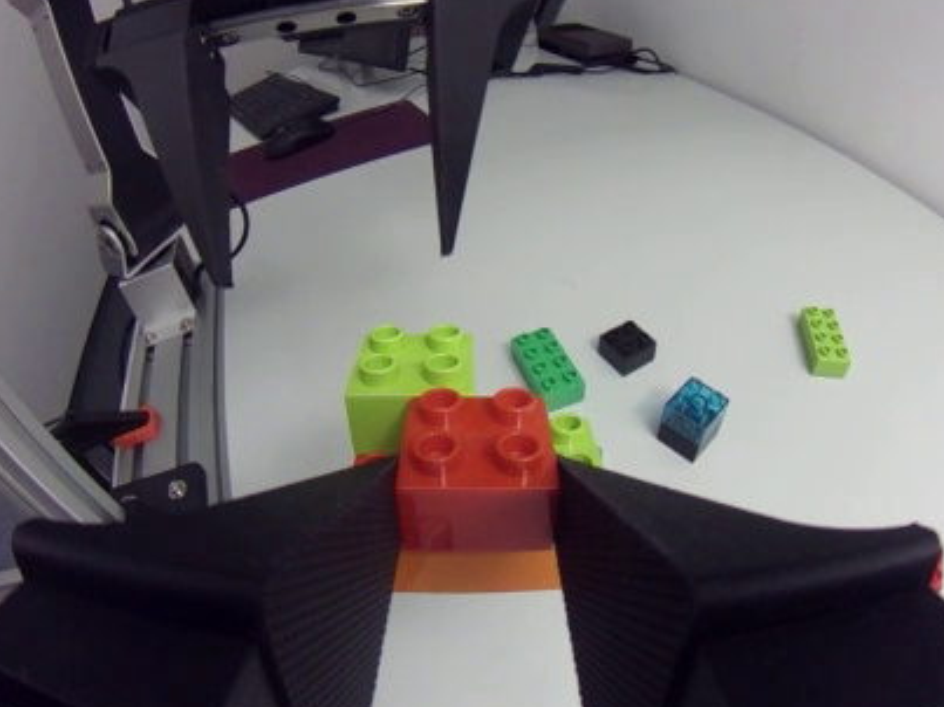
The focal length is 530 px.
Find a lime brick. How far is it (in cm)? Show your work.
Pixel: (404, 364)
Edges: (344, 391), (473, 386)
Span in pixels = sqrt((473 - 344)^2 + (391 - 386)^2) = 129 px
Physical span ≈ 3.2 cm
Depth = focal length * physical span / span in pixels = 530 * 3.2 / 129 = 13.1 cm
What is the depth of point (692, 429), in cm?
30.9
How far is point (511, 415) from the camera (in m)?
0.112
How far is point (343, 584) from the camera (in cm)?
6.3
